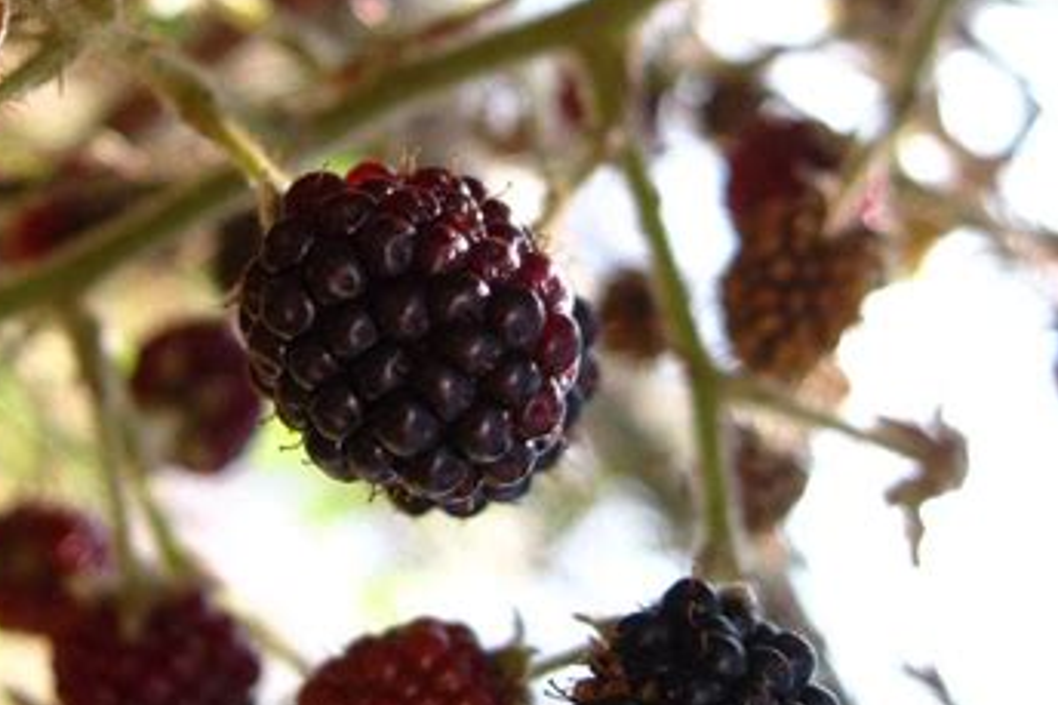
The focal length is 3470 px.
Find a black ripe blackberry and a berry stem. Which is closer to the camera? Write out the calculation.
Black ripe blackberry: pixel (413, 337), depth ≈ 17.6 cm
Berry stem: pixel (696, 370), depth ≈ 21.7 cm
Comparison: 17.6 < 21.7
Closer: black ripe blackberry
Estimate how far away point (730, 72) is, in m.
0.261
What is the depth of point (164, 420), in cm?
25.9
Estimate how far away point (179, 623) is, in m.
0.228
